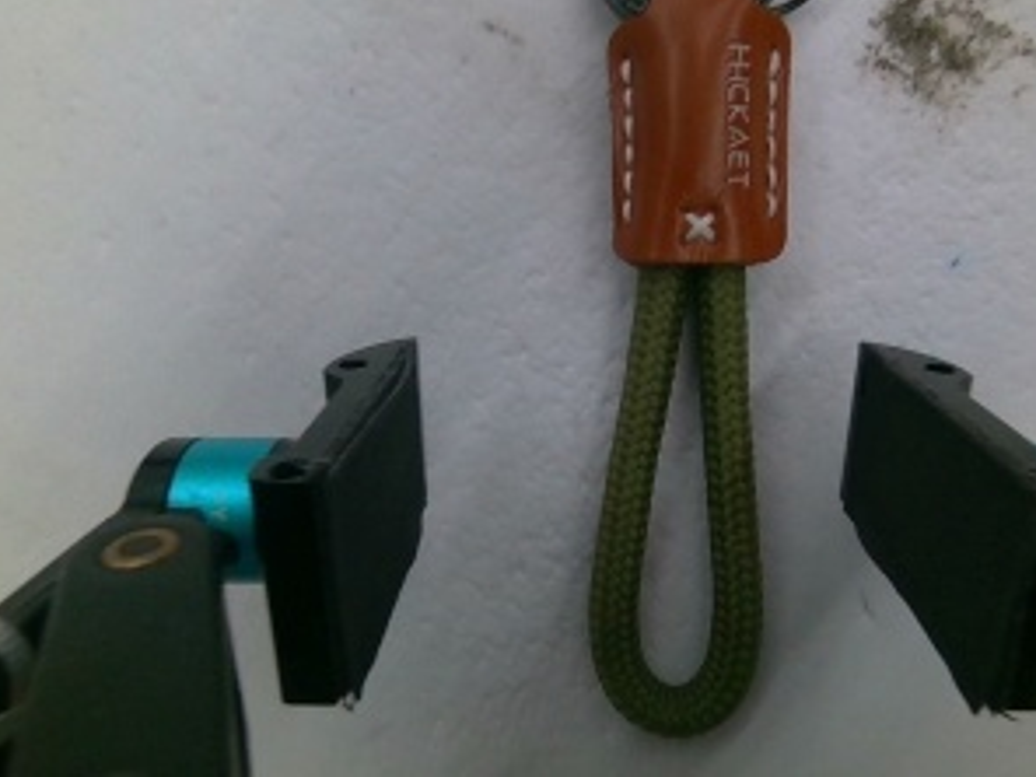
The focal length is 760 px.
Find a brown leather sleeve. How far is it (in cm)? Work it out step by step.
Location: (701, 50)
Edges: (614, 115), (785, 115)
Apparent size = 785 − 614 = 171 px
Real size ≈ 2.2 cm
Depth = focal length × real size ÷ apparent size = 760 × 2.2 ÷ 171 = 9.8 cm
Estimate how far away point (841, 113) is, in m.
0.108
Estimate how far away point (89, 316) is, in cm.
11.6
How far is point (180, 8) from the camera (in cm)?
11.4
